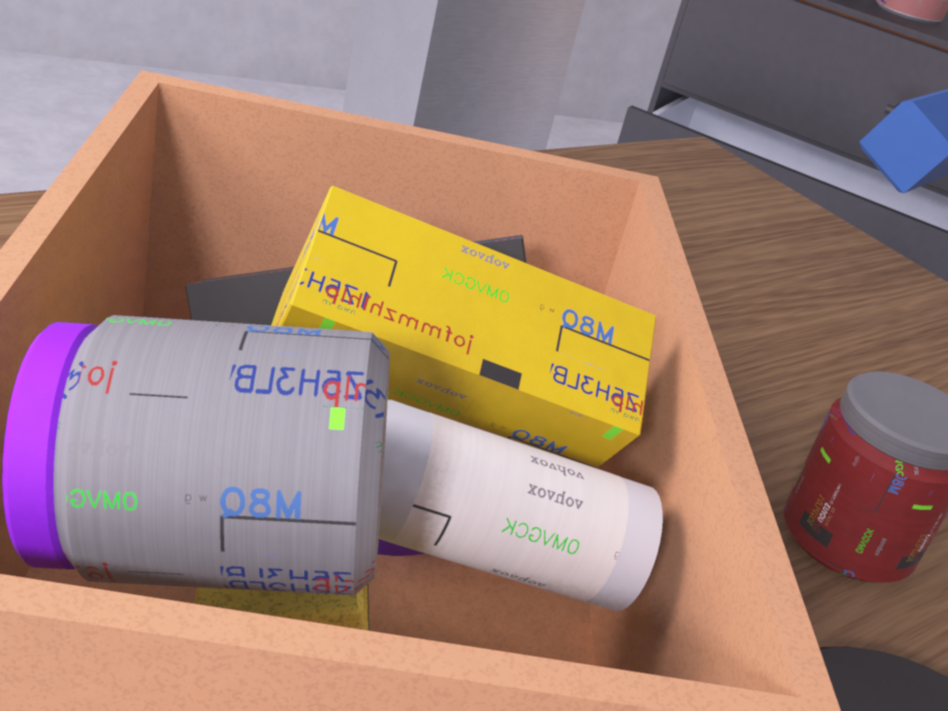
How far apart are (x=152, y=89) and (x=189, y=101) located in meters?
0.022

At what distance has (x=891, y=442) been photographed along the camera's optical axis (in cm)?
61.1

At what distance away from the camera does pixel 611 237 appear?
26.19 inches

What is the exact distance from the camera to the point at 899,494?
0.618 meters

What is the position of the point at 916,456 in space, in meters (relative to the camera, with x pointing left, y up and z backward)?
(-0.240, -0.055, -0.608)

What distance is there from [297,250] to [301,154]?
0.202ft

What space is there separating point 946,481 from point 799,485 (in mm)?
87

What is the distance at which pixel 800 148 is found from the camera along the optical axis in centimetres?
159.6

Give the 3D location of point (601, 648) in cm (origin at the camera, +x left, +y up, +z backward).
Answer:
(-6.2, -14.3, -54.7)

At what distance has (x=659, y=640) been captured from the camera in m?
0.463

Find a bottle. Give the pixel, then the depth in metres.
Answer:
(516, 510), 0.428 metres

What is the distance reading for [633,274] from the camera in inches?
24.41

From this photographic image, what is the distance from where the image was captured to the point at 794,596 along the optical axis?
36.7cm

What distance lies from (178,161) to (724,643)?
41.4 cm

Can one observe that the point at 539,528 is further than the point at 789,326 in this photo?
No

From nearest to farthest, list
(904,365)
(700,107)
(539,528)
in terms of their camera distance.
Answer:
(539,528), (904,365), (700,107)

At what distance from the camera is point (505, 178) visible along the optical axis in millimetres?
645

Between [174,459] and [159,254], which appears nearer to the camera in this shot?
[174,459]
